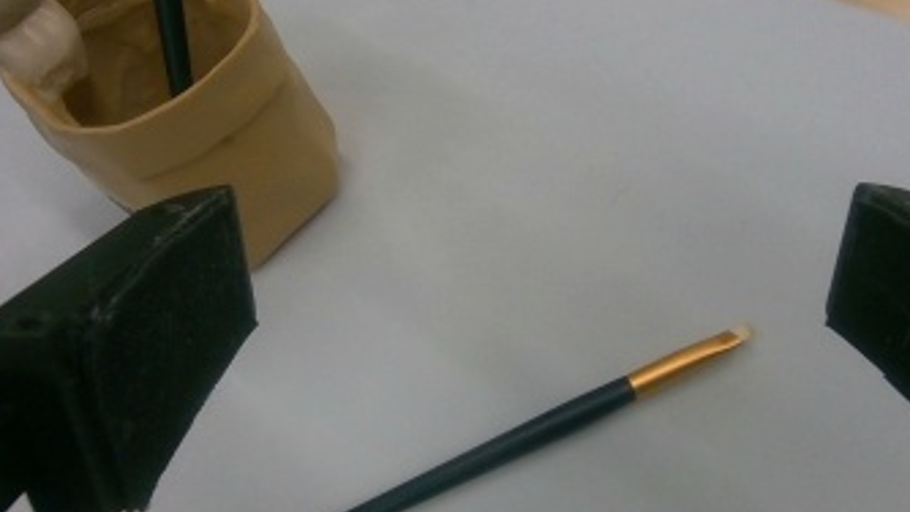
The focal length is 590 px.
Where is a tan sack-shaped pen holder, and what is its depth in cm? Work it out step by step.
Location: (241, 134)
Edge pixels: (98, 183), (266, 15)
Size in the image = √((266 - 98)² + (183 - 15)²) = 238 px
Actual size ≈ 6.4 cm
Distance = focal length · actual size / size in the image = 590 · 6.4 / 238 = 15.9 cm
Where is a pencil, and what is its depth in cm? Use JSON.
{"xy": [644, 382], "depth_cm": 16.7}
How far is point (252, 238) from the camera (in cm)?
19.2
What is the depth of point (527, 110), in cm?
23.4
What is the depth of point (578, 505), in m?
0.157
